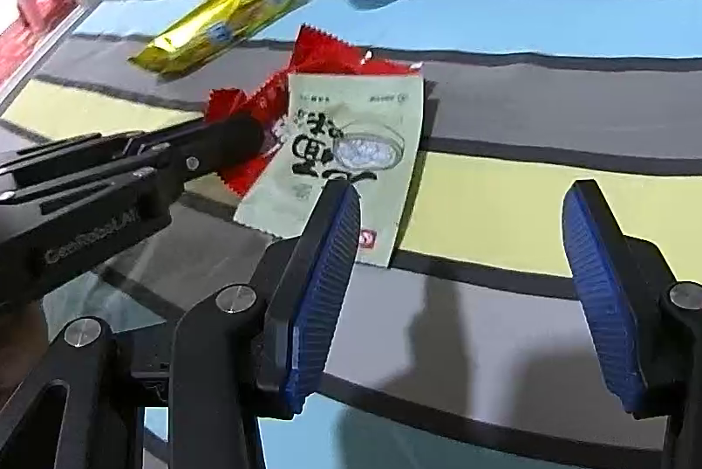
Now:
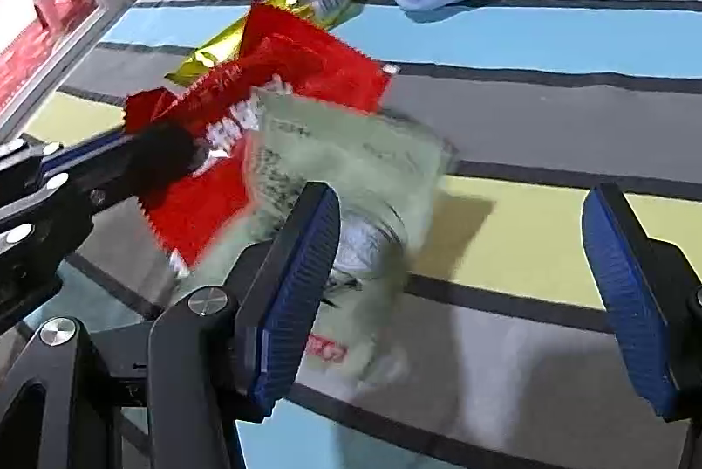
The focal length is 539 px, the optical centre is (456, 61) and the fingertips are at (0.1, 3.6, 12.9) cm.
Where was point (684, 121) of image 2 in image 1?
[597, 97]
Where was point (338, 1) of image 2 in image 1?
out of view
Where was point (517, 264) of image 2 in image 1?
[458, 231]
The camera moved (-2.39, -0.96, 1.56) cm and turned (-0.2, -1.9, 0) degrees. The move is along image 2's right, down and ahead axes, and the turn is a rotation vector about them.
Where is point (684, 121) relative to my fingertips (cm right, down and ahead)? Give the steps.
Match in image 1: (597, 97)
Lens distortion: too large to triangulate
Depth ≈ 19.3 cm
Right of the camera ≈ 8.7 cm
Down from the camera ≈ 2.3 cm
From the fingertips = (right, down, depth) − fingertips = (8.7, 2.3, 19.3) − (0.1, 3.6, 12.9) = (8.6, -1.3, 6.4) cm
If I closed now, would that point be between the fingertips? no
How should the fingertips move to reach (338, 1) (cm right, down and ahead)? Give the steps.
Match in image 1: out of view, so can't triangulate
Depth ≈ 29.1 cm
Right of the camera = (x − centre x) × depth / focal length = (338 − 456) × 29.1 / 539 = -6.4 cm
Down from the camera = (y − centre y) × depth / focal length = (1 − 61) × 29.1 / 539 = -3.2 cm
From the fingertips = (right, down, depth) − fingertips = (-6.4, -3.2, 29.1) − (0.1, 3.6, 12.9) = (-6.5, -6.8, 16.2) cm
If I closed now, would that point be between the fingertips? no
